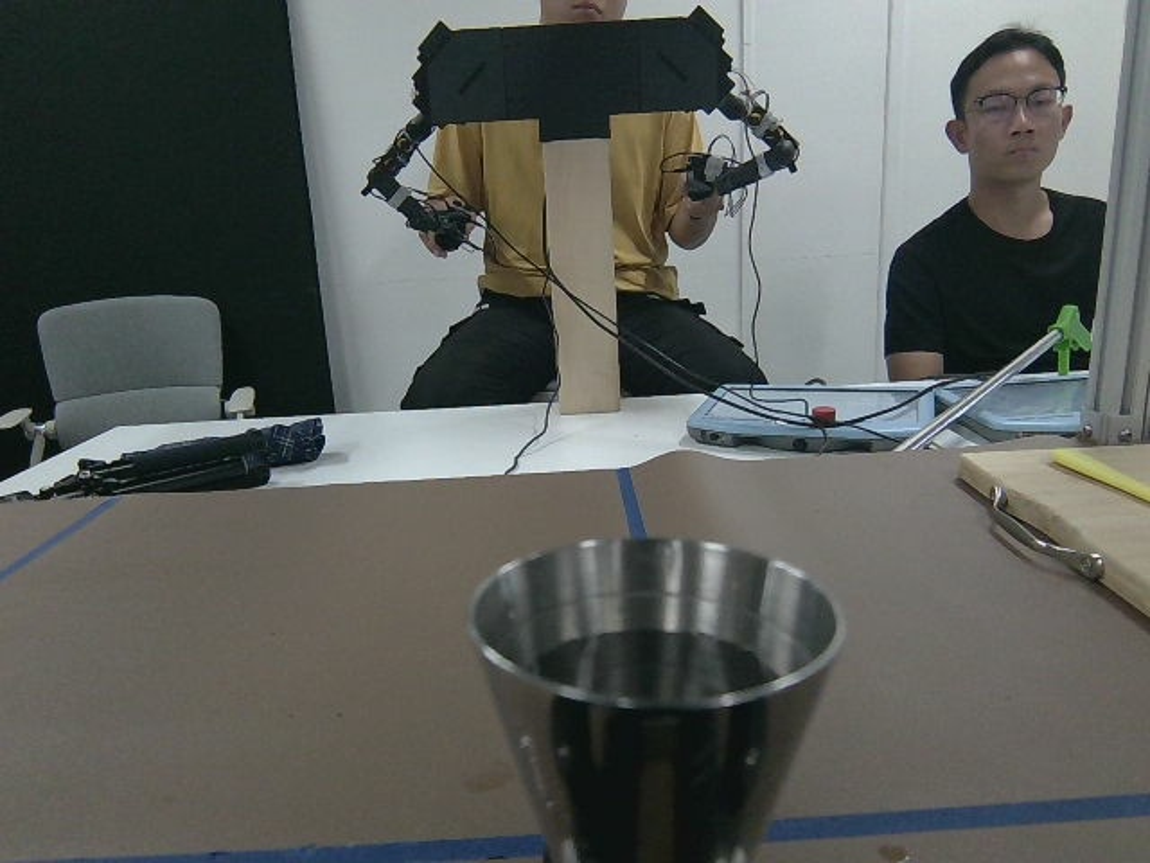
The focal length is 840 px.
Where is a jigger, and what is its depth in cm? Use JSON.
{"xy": [656, 666], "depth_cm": 12.2}
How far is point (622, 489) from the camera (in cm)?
61.6
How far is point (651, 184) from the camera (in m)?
1.660
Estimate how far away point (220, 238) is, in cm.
227.5
